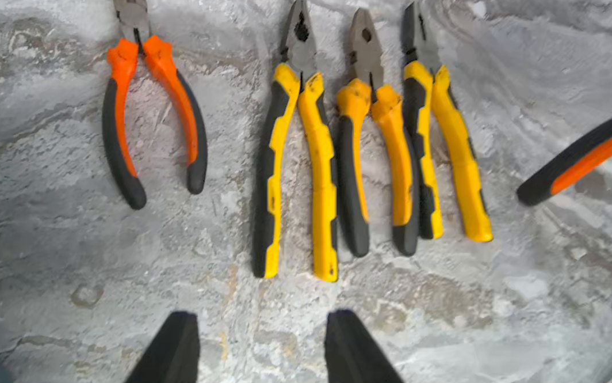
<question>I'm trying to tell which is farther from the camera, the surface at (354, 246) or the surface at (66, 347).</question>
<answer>surface at (354, 246)</answer>
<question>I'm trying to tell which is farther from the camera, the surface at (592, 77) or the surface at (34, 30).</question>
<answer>surface at (592, 77)</answer>
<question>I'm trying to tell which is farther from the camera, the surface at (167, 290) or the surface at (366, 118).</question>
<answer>surface at (366, 118)</answer>
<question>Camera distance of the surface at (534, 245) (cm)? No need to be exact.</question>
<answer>32</answer>
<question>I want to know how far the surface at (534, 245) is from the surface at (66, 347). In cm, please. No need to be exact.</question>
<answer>32</answer>
